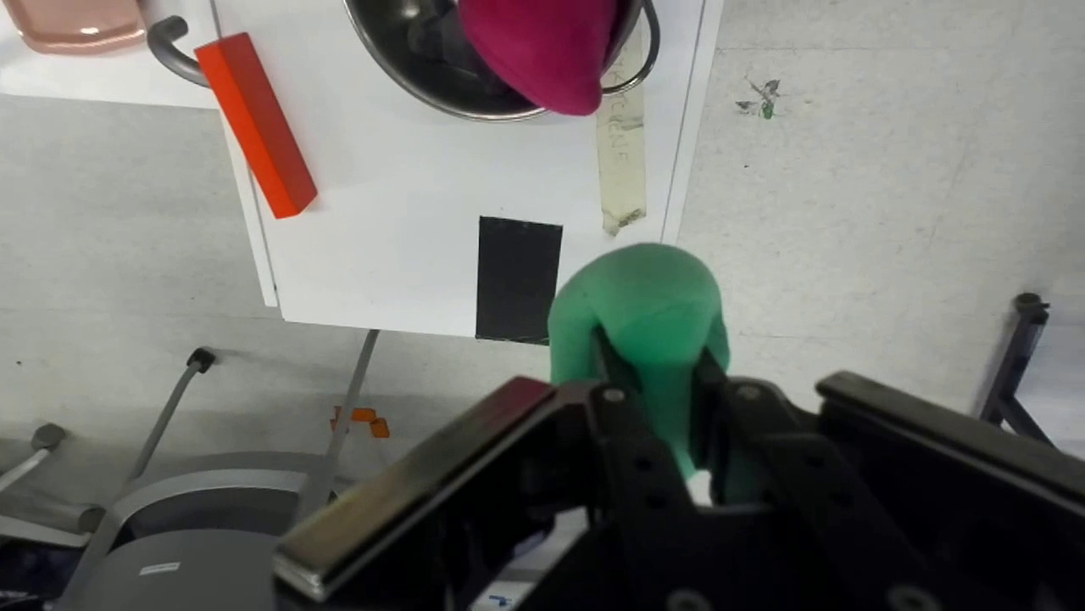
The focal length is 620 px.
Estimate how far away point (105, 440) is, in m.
1.695
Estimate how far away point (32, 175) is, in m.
1.275
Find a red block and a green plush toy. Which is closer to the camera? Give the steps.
Red block: pixel (227, 58), depth ≈ 29.3 cm
Green plush toy: pixel (642, 294), depth ≈ 15.8 cm
Compare the depths: 15.8 < 29.3
Answer: green plush toy
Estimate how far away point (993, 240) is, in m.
1.171
